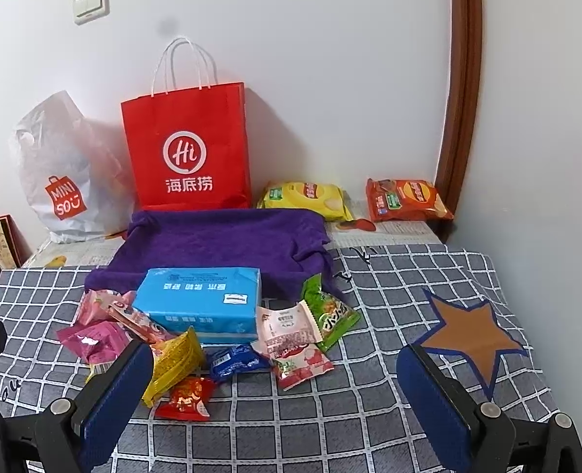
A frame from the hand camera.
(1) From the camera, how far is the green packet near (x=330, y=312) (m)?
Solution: The green packet near (x=330, y=312) sits about 0.347 meters away.
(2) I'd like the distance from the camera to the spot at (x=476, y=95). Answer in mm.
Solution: Its depth is about 519 millimeters.
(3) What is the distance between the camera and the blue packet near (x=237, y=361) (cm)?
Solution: It's about 29.5 centimeters away.
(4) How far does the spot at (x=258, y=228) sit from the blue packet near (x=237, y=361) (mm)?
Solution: That's roughly 307 millimeters.
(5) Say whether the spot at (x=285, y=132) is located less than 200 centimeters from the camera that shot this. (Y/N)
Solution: Y.
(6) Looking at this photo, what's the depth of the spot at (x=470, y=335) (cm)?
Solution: Depth: 33.9 centimeters.
